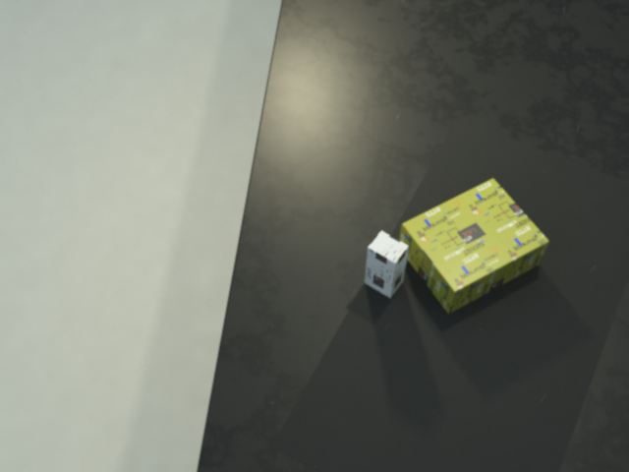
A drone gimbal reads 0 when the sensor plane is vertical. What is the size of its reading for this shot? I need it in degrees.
56
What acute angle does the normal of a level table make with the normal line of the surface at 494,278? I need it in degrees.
90
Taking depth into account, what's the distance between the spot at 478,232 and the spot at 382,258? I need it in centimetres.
11.6
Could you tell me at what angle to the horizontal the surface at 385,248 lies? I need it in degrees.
0
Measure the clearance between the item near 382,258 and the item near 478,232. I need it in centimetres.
2.0
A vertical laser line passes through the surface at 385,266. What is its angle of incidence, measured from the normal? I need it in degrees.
90
